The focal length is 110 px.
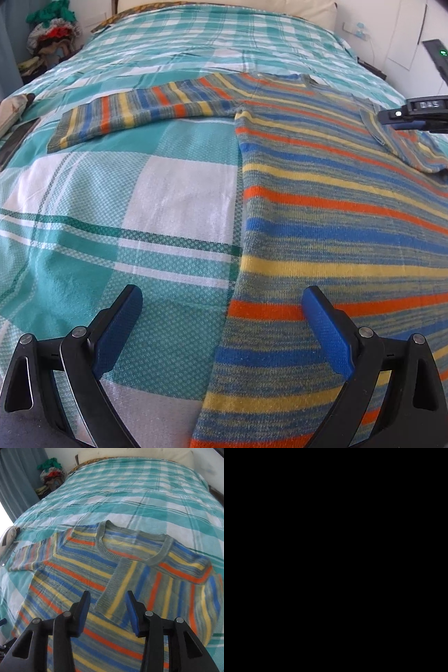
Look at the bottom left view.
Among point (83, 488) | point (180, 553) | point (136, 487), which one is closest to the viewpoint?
point (180, 553)

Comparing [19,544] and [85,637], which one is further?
[19,544]

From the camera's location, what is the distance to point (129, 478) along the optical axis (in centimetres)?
66.5

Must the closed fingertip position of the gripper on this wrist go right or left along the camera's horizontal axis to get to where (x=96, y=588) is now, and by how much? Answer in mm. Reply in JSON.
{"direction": "left", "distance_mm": 23}

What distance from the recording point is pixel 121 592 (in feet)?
0.559

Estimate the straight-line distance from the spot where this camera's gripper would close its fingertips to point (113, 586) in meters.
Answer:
0.052

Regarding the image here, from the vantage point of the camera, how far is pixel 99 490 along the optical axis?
21.43 inches

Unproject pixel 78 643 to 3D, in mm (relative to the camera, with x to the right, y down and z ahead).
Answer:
(-52, 135, 125)

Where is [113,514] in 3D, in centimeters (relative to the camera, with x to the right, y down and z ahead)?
(0.7, -14.2, 30.6)

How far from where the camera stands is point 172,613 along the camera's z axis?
13.3 cm

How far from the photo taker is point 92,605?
6.43 inches

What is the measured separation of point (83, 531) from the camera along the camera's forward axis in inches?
11.07

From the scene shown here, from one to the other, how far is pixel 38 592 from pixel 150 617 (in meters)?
0.241

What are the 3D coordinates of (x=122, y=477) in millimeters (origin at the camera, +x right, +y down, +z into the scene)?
(101, -732, 722)

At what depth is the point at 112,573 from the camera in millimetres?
192

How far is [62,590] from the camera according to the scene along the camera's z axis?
190 mm

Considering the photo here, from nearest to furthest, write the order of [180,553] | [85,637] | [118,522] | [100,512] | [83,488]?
1. [85,637]
2. [180,553]
3. [118,522]
4. [100,512]
5. [83,488]

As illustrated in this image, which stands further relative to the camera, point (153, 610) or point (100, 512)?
point (100, 512)

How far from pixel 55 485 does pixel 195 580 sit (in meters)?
2.356

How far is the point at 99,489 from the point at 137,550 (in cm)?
55.4

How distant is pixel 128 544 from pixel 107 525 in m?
0.084

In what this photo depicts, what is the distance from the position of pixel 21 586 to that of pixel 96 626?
0.860 ft

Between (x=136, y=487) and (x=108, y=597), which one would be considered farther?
(x=136, y=487)

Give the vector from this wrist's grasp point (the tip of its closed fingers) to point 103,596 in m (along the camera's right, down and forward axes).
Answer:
(-0.009, 0.017, 0.044)

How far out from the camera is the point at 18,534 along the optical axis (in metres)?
0.467

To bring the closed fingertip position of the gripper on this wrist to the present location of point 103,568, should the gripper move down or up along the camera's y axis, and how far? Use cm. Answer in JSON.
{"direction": "up", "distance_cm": 2.8}

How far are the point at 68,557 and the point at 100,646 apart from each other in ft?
0.661
